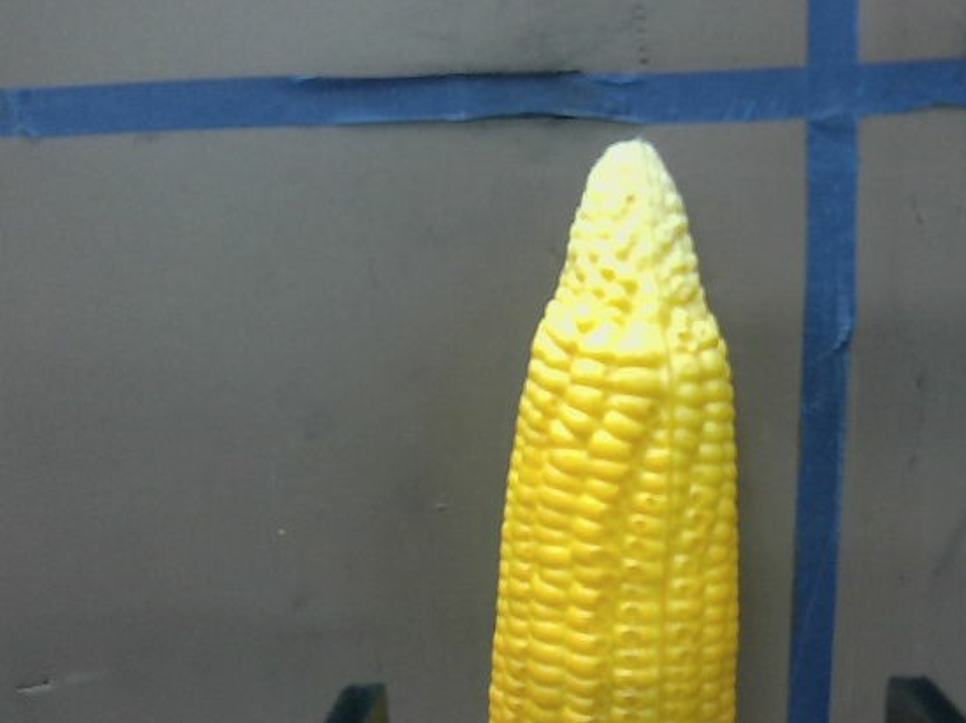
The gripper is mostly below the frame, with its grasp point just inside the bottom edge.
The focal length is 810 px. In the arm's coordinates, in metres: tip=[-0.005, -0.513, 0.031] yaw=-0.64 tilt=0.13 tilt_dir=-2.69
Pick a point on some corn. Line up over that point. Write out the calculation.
Corn: at (615, 650)
Going straight down, the gripper lands at: (629, 699)
Error right in the image ≈ -0.003 m
Error up in the image ≈ 0.018 m
Image right, in the arm's axes = (cos(yaw), sin(yaw)) = (cos(-0.64), sin(-0.64)) = (0.802, -0.597)
Image up, in the arm's axes = (-sin(yaw), cos(yaw)) = (0.597, 0.802)
Move = error right × image right + error up × image up = -0.003 × (0.802, -0.597) + 0.018 × (0.597, 0.802) = (0.008, 0.016) m
Goal = tip + move = (-0.005, -0.513) + (0.008, 0.016) = (0.003, -0.497) m
Distance to move = √(0.008² + 0.016²) = 0.018 m
Lined up before moving (within 0.02 m)? 0.018 < 0.02, so yes
